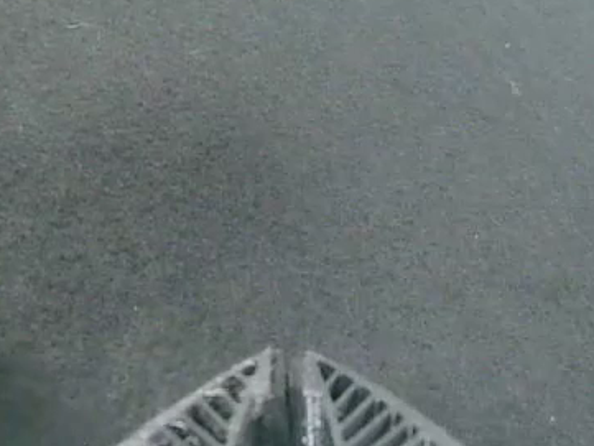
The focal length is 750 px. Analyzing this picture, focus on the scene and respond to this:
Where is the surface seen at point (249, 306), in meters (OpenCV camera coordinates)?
(-0.015, 0.027, 0.240)

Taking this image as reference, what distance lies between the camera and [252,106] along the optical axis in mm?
292

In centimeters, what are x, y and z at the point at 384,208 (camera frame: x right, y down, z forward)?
(3.2, -0.5, 27.3)

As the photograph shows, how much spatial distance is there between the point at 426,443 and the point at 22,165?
7.77 inches

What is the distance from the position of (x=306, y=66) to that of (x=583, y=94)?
125 millimetres

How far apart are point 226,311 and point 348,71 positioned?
12.7 centimetres

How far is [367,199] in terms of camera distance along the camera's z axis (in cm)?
27.3

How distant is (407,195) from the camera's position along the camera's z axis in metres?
0.28

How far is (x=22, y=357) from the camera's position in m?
0.22

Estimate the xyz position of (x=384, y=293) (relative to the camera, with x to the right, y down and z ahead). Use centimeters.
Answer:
(2.9, 2.4, 25.1)

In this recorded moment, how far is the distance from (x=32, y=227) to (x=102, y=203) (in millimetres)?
23

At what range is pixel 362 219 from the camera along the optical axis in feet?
0.88

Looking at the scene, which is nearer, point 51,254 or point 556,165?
point 51,254

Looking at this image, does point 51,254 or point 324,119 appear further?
point 324,119

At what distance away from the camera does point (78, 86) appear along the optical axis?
0.28 m

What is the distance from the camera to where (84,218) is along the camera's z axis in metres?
0.25

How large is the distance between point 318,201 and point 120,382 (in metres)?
0.09

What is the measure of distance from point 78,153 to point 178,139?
0.04 metres

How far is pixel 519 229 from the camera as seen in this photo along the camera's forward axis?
0.28 m

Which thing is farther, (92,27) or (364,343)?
(92,27)

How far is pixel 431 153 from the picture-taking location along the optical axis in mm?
292
